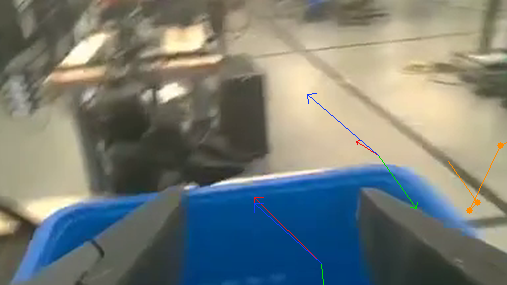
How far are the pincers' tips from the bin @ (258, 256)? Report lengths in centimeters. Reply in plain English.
Roughly 44.6 centimeters.
